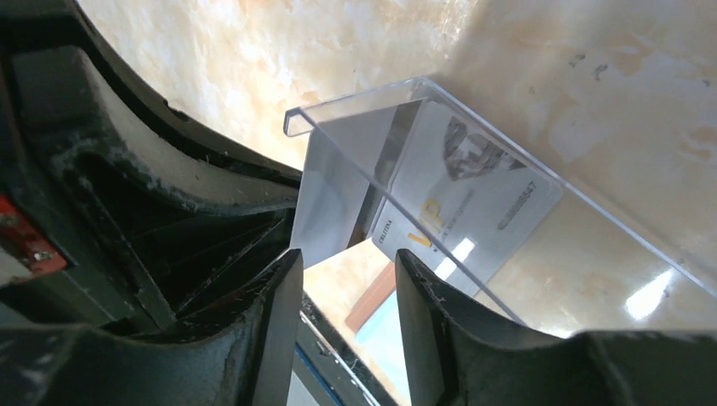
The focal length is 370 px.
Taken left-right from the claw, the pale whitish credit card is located 51 millimeters to the right.
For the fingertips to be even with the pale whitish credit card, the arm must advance 19 millimeters.
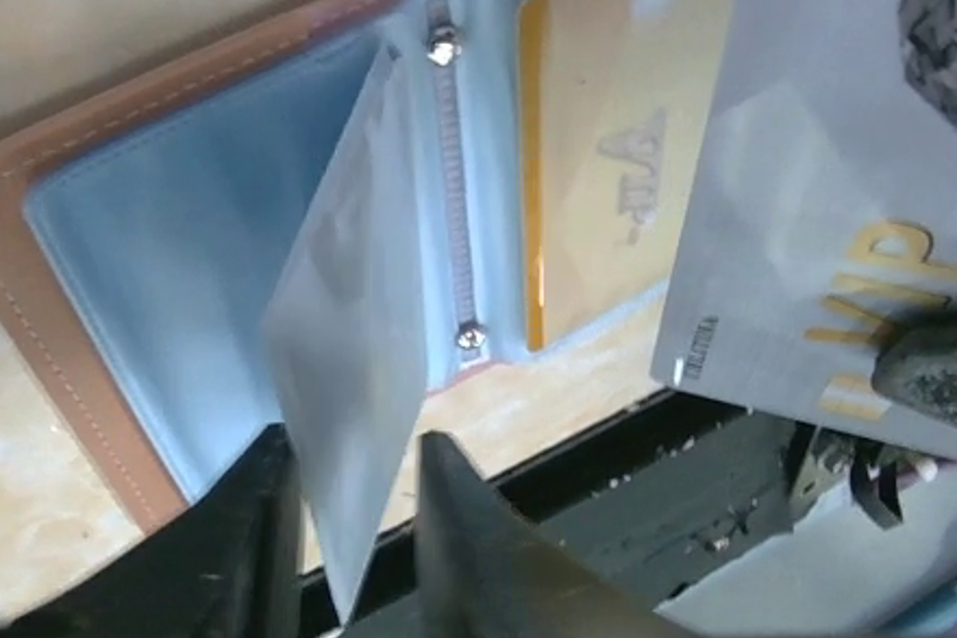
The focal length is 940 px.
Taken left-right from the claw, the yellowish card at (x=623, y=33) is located 47 millimeters to the right.
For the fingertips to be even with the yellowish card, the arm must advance 63 millimeters.
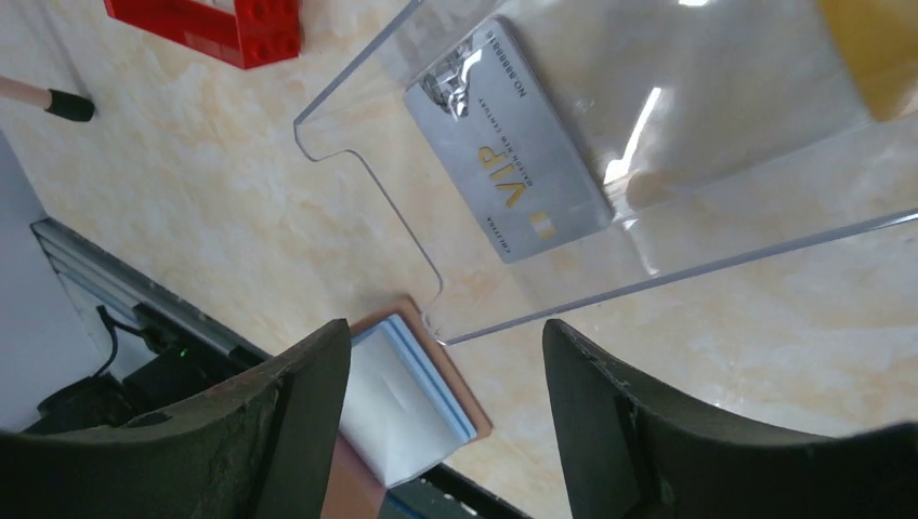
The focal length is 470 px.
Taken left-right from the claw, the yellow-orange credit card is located 109 millimeters to the right.
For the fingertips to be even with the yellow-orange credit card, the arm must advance 42 millimeters.
